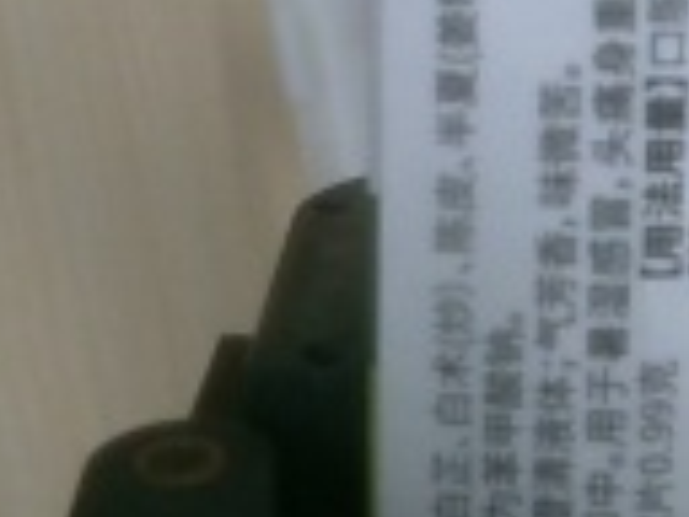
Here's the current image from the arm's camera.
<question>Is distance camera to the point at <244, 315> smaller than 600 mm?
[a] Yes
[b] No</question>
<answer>a</answer>
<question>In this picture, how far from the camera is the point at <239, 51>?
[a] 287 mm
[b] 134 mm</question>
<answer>a</answer>
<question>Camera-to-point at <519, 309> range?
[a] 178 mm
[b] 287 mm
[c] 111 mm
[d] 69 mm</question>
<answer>d</answer>
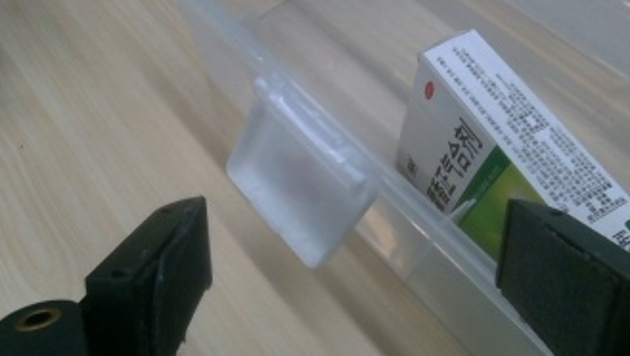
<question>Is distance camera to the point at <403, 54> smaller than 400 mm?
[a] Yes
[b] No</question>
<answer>a</answer>
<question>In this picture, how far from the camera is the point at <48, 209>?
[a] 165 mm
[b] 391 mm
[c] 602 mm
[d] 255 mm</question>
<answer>d</answer>
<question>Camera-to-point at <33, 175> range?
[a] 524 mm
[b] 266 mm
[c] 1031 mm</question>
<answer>b</answer>
